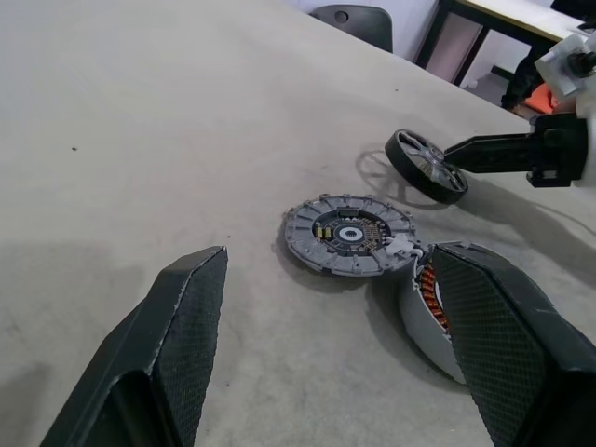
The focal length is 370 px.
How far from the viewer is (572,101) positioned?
0.287 metres

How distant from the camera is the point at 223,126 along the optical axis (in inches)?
13.08

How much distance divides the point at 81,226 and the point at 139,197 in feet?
0.135

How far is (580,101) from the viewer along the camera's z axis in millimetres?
275

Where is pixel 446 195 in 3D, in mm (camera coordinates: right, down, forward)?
(128, -26, 317)

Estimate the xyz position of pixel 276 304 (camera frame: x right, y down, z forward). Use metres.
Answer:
(-0.013, 0.045, 0.206)

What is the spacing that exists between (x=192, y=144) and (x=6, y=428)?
0.713ft

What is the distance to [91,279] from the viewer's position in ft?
0.607

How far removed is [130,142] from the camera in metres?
0.276

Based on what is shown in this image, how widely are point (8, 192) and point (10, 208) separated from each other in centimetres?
1.4

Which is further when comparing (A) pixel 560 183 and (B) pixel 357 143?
(B) pixel 357 143

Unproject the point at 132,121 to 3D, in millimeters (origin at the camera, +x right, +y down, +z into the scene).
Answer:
(-136, -85, 297)

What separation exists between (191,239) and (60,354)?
0.091 metres

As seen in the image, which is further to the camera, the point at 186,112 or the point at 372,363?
the point at 186,112

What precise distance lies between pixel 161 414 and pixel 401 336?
0.575ft

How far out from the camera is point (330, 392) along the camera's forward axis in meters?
0.177

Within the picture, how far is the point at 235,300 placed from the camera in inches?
7.90

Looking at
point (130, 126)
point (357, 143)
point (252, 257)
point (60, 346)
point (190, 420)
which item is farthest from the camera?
point (357, 143)

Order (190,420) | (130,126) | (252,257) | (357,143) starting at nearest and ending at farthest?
(190,420) → (252,257) → (130,126) → (357,143)

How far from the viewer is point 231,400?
0.162 m

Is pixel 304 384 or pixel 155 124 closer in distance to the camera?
pixel 304 384

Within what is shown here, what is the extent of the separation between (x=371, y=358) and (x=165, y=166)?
193mm

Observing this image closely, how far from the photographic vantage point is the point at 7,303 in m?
0.164
